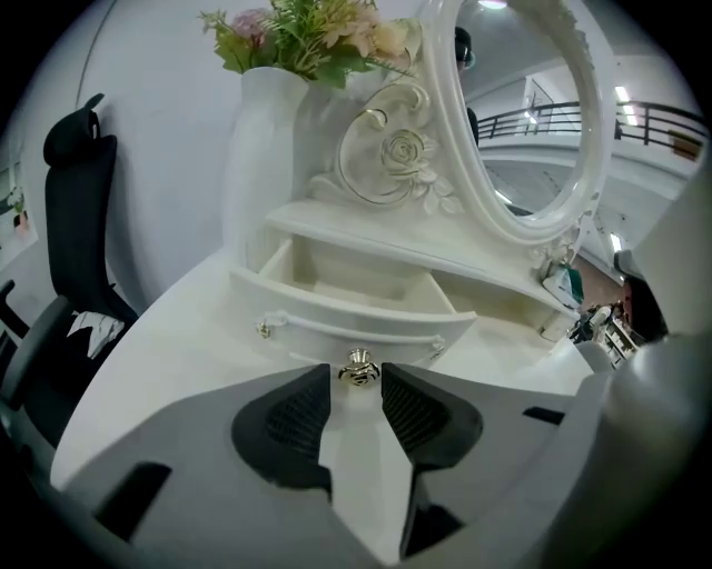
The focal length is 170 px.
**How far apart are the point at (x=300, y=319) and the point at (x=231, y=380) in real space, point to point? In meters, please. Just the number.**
0.079

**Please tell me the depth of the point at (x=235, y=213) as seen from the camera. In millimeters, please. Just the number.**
162

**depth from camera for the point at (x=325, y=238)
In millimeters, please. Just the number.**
138

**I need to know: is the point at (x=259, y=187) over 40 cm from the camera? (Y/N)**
N

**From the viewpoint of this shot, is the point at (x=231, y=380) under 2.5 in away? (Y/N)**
N

